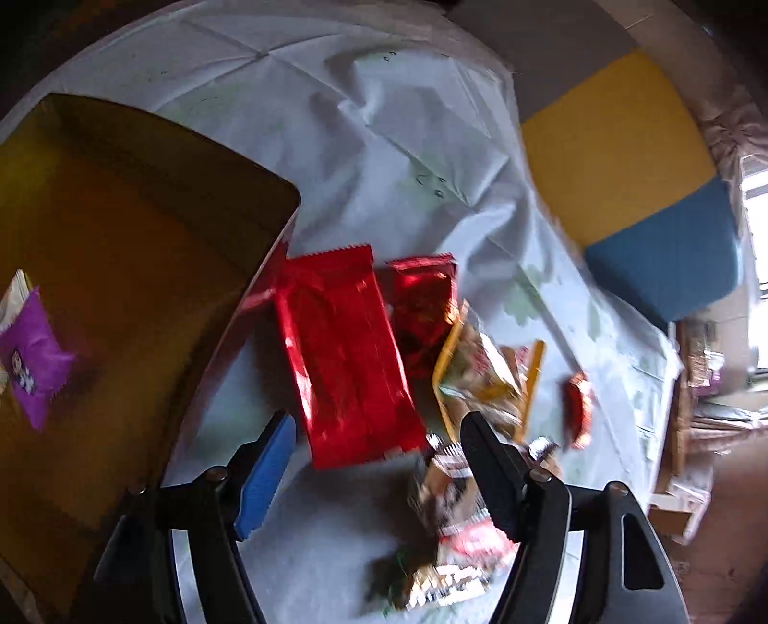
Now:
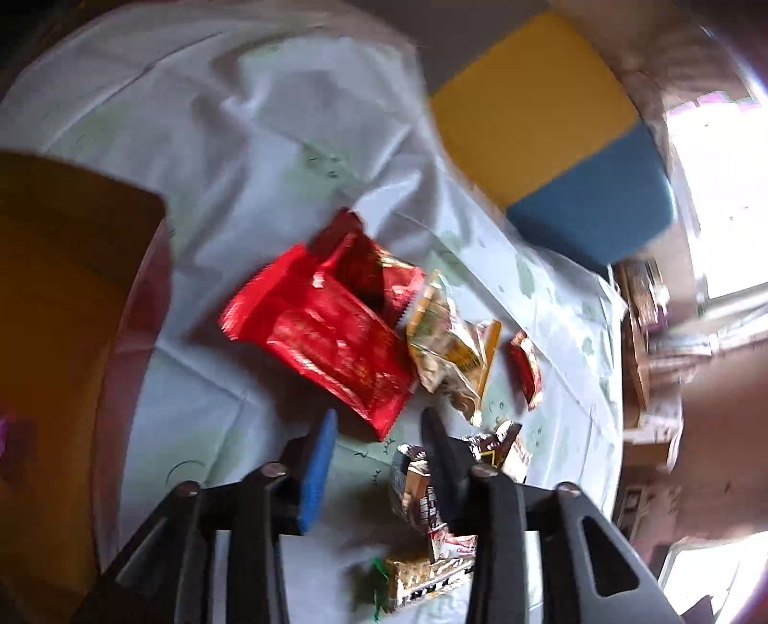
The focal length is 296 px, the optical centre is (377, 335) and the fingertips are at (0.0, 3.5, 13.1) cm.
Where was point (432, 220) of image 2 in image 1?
[520, 252]
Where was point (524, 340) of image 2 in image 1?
[582, 381]
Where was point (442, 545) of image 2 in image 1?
[449, 552]
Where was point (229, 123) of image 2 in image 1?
[346, 125]
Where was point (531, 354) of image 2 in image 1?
[586, 395]
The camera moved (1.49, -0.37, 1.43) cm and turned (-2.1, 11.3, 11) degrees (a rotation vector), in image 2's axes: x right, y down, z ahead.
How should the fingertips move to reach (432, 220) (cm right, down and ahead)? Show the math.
Match in image 1: (520, 252)
Lens distortion: too large to triangulate
Estimated depth ~ 22.3 cm
Right of the camera ~ 4.5 cm
Down from the camera ~ -9.3 cm
From the fingertips = (right, down, depth) - fingertips = (4.5, -9.3, 22.3) - (0.0, 3.5, 13.1) = (4.5, -12.8, 9.2) cm
Would the fingertips close on that exact spot? no
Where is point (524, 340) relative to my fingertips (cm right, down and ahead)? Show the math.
Match in image 1: (582, 381)
Lens distortion: too large to triangulate
Estimated depth ~ 26.5 cm
Right of the camera ~ 14.5 cm
Down from the camera ~ 0.5 cm
From the fingertips = (right, down, depth) - fingertips = (14.5, 0.5, 26.5) - (0.0, 3.5, 13.1) = (14.5, -3.0, 13.4) cm
Would the fingertips close on that exact spot? no
